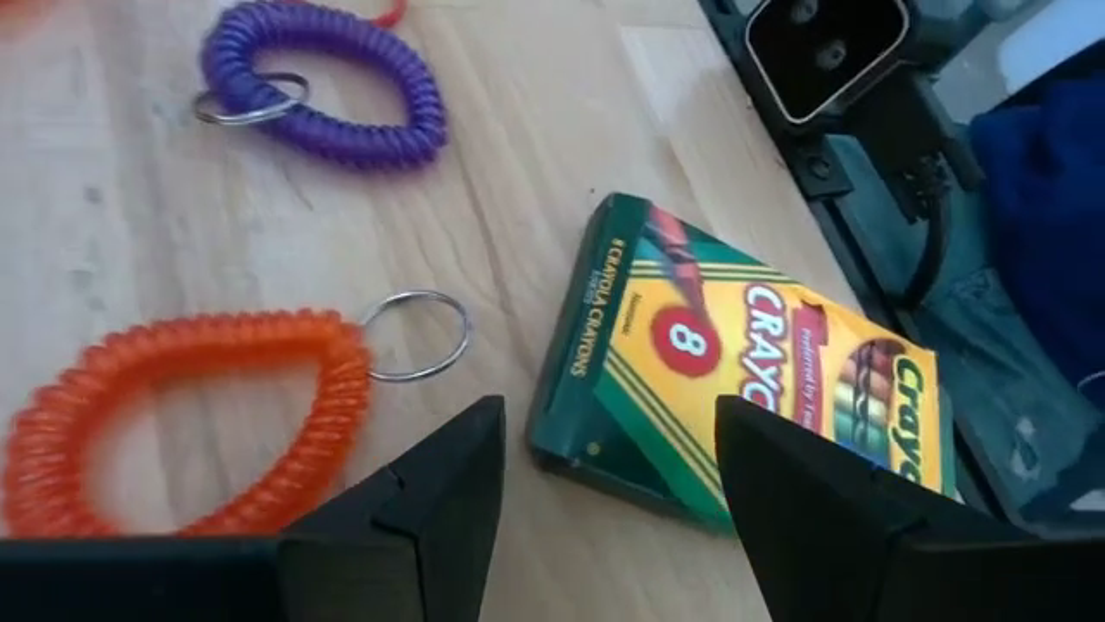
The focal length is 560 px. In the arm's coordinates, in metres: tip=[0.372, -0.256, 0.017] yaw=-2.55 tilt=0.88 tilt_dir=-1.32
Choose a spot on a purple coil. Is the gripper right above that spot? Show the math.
Purple coil: at (259, 25)
Where the gripper would land: (599, 419)
Gap right in the picture ≈ -0.081 m
Gap up in the picture ≈ 0.087 m
Picture right, in the arm's axes = (cos(yaw), sin(yaw)) = (cos(-2.55), sin(-2.55)) = (-0.830, -0.558)
Picture up, in the arm's axes = (-sin(yaw), cos(yaw)) = (0.558, -0.830)
Move = gap right × picture right + gap up × picture up = -0.081 × (-0.830, -0.558) + 0.087 × (0.558, -0.830) = (0.116, -0.027) m
New position = tip + move = (0.372, -0.256) + (0.116, -0.027) = (0.488, -0.283) m
Length of the move = √(0.116² + (-0.027)²) = 0.119 m
Lined up (within 0.02 m)? 0.119 ≥ 0.02, so no
